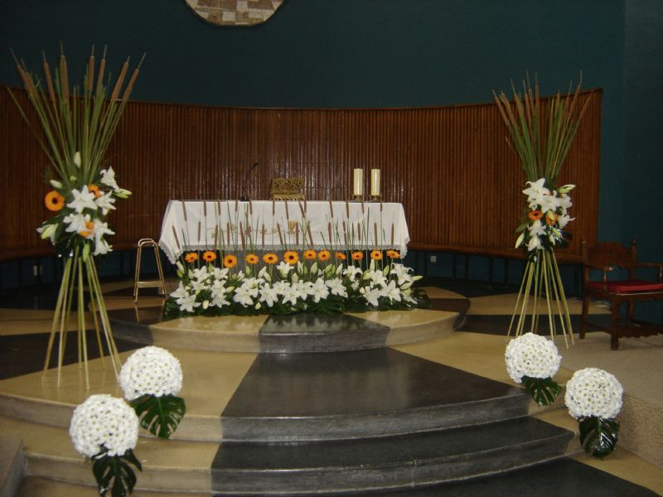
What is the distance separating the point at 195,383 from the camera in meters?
3.39

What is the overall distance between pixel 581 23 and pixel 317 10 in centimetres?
330

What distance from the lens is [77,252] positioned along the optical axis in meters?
3.23

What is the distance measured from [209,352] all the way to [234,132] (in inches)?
189

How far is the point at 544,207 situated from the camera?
4117 mm

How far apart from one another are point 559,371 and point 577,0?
457 cm

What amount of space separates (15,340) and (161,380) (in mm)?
2144

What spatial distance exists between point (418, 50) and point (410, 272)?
2862mm

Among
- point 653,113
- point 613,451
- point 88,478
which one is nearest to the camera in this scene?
point 88,478

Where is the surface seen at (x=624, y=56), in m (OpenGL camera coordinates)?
(2.85, 1.87, -6.15)

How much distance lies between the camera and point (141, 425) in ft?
9.36

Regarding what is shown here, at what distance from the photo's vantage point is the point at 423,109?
8164mm

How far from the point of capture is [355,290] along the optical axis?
4914 mm

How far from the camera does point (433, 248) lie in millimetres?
7715

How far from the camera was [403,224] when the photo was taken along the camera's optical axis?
5500 mm

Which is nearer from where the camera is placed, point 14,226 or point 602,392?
point 602,392

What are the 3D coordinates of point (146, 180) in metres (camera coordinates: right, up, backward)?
(-2.34, 0.86, -7.97)

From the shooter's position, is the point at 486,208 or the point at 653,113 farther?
the point at 486,208

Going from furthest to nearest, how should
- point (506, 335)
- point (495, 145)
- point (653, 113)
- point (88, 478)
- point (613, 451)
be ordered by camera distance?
point (495, 145)
point (653, 113)
point (506, 335)
point (613, 451)
point (88, 478)

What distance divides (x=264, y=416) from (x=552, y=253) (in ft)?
7.81

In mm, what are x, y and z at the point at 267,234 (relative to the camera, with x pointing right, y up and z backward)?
(-535, 114, -5258)

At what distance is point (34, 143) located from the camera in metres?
7.04

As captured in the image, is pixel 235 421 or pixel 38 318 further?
pixel 38 318
